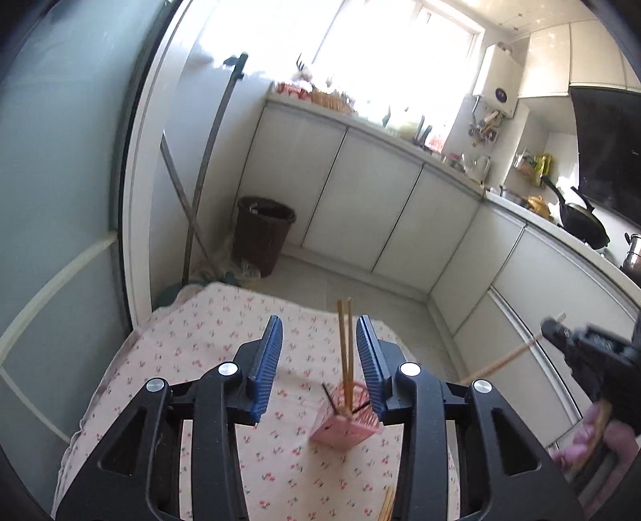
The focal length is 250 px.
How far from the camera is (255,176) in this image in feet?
3.675

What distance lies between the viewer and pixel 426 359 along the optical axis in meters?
0.993

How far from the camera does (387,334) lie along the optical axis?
608 mm

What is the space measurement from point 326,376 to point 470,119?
6.200ft

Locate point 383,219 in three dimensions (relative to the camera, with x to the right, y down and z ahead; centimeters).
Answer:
(31.5, -21.4, 119.4)

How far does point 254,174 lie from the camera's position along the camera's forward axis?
1.116 m

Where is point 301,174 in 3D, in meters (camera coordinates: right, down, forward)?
(-0.088, -0.411, 1.109)

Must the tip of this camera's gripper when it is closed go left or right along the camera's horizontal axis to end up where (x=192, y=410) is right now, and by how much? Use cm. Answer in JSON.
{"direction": "left", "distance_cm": 4.3}

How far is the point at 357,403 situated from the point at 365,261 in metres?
1.034

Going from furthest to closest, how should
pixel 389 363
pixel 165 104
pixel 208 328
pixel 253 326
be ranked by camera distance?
pixel 253 326
pixel 208 328
pixel 165 104
pixel 389 363

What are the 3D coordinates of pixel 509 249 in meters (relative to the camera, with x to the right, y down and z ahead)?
(0.821, -0.056, 0.843)

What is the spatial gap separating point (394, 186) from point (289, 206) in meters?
0.518

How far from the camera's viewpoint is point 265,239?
3.167 feet

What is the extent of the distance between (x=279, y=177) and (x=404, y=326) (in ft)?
3.115

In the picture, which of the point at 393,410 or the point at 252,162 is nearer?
the point at 393,410

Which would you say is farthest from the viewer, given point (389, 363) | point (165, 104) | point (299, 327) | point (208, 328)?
point (299, 327)

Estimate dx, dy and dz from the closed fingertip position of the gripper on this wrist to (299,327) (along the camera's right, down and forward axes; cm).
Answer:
(-4.4, 10.8, 39.4)

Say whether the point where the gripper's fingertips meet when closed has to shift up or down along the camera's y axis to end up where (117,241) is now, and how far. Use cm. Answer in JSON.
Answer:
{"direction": "up", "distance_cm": 6.5}

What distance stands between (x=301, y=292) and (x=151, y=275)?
0.669 metres

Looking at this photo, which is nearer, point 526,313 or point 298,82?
point 526,313

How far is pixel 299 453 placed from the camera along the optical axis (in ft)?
0.938

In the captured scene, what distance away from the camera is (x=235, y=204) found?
117.1cm

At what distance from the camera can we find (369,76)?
1.353m

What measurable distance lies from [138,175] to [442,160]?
139.4 cm

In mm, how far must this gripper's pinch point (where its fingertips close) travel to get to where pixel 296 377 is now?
328

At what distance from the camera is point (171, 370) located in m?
0.320

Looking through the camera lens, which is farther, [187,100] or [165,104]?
[187,100]
